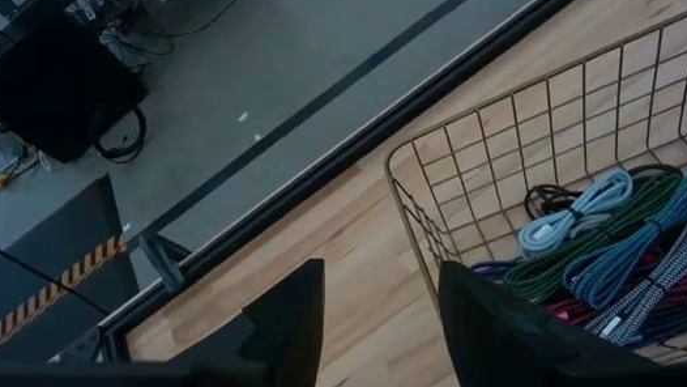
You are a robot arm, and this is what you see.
- Say whether the point at x=37, y=262 is located less than 1 m from the camera that shot this. Write 1 for yes and 0 for no.
= 0
- Now determine: the point at x=244, y=301 or the point at x=71, y=335, which is farther from the camera?
= point at x=71, y=335
- Give me the direct distance from the point at x=321, y=229 to the point at x=37, y=262. Give it in metres. Roughly is fine. Leave out the unit.
= 2.2
- The point at x=589, y=286 nearer to the lens than the point at x=29, y=232? Write 1 for yes and 0 for no.
= 1
- Which lies at a shorter distance from the camera: the point at x=321, y=229 or the point at x=146, y=144?
= point at x=321, y=229
